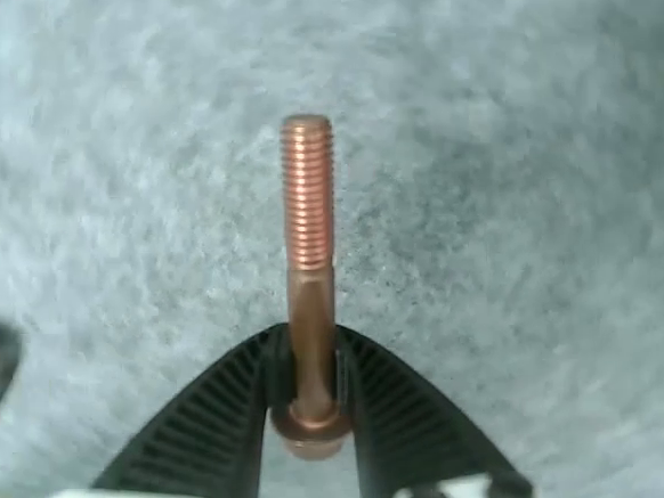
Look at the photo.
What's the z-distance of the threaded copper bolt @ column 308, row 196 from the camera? Depth: 9.0 cm.
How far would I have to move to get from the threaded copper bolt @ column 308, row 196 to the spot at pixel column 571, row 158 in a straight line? Around 8.9 cm, point to point.
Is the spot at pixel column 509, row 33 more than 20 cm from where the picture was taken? nope
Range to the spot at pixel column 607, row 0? The spot at pixel column 607, row 0 sits about 12.4 cm away.
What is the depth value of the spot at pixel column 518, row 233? Its depth is about 15.4 cm.
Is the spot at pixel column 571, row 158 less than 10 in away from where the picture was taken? yep
